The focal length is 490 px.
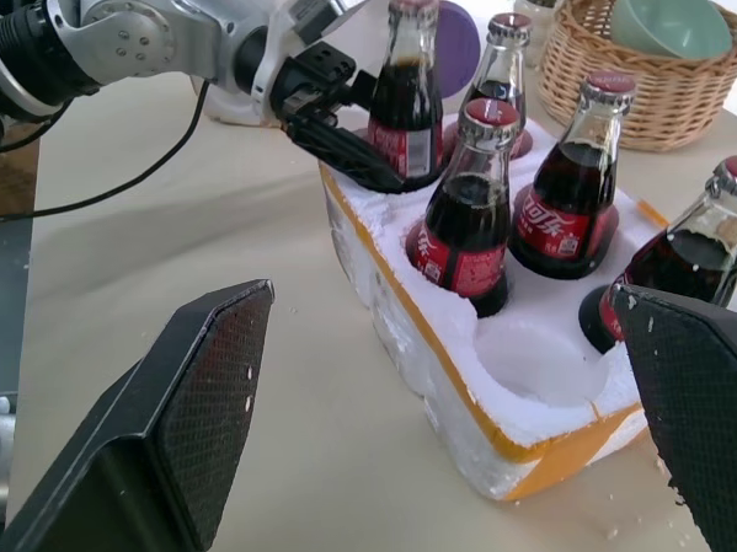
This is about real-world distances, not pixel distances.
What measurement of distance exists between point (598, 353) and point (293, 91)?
0.782 feet

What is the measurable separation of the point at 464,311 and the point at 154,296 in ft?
0.819

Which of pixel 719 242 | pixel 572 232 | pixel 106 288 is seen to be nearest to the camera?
pixel 719 242

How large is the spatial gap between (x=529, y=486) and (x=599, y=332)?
9.1cm

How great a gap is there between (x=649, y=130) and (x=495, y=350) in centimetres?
39.3

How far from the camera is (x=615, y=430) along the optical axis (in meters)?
0.238

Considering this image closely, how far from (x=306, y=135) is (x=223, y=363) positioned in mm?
260

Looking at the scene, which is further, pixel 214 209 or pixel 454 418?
pixel 214 209

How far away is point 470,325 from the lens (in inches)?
9.83

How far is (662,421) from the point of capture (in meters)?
0.084

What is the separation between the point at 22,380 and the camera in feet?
1.093

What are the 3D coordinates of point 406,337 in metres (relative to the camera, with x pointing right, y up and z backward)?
(0.023, -0.037, -0.292)

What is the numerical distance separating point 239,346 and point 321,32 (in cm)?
27.1

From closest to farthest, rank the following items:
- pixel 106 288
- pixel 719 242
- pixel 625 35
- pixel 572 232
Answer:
pixel 719 242, pixel 572 232, pixel 106 288, pixel 625 35

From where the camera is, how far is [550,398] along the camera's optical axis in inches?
9.07

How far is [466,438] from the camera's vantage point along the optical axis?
0.246m

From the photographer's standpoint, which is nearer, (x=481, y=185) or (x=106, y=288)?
(x=481, y=185)

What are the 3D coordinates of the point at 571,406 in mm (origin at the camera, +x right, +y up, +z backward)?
(90, -58, -214)

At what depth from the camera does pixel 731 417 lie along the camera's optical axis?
0.066 metres

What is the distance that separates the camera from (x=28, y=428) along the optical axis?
1.017 feet

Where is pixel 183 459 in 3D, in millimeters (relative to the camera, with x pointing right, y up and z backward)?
(-24, -24, -63)

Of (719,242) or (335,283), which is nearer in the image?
(719,242)

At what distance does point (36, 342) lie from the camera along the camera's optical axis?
13.91 inches
